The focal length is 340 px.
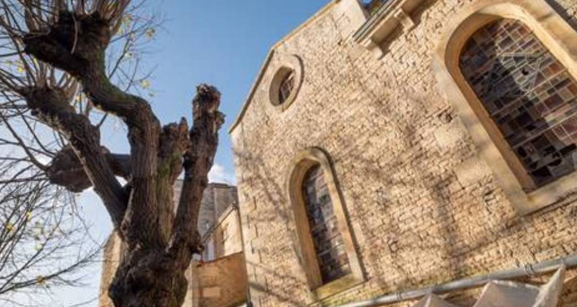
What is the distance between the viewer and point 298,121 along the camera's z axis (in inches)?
310

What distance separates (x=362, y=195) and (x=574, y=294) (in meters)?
3.16

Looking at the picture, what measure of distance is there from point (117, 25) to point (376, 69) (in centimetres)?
447

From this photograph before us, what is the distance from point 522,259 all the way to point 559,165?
48.7 inches

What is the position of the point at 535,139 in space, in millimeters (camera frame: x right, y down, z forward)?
(3190, -179, 4258)

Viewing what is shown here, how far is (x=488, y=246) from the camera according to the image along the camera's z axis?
4.12 m

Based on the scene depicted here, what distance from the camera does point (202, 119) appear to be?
5.22m

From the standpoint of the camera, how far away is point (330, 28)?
7.76 meters

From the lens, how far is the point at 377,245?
552 centimetres

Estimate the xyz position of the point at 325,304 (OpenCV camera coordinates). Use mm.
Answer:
(661, 2678, 6019)

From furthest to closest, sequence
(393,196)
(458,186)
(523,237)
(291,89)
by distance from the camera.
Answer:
(291,89) → (393,196) → (458,186) → (523,237)

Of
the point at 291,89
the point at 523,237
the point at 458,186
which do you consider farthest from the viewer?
the point at 291,89

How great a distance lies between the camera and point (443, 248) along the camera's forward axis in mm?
4590

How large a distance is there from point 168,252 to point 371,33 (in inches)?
200

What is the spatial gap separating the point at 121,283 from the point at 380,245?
375 cm

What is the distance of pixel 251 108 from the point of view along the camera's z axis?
974 cm

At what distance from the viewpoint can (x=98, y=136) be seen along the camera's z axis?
14.2ft

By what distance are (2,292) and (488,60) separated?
411 inches

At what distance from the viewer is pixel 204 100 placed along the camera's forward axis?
550 centimetres

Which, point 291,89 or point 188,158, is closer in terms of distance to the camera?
point 188,158

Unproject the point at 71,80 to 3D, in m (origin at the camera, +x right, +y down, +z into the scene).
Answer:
(-3.56, -1.20, 5.89)

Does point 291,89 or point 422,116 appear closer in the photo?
point 422,116

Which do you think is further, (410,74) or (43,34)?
(410,74)
